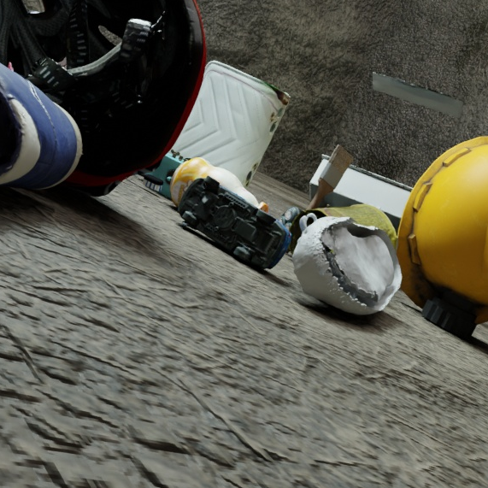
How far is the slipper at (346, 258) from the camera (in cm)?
76.0
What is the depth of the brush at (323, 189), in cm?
94.9
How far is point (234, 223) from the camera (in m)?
0.726
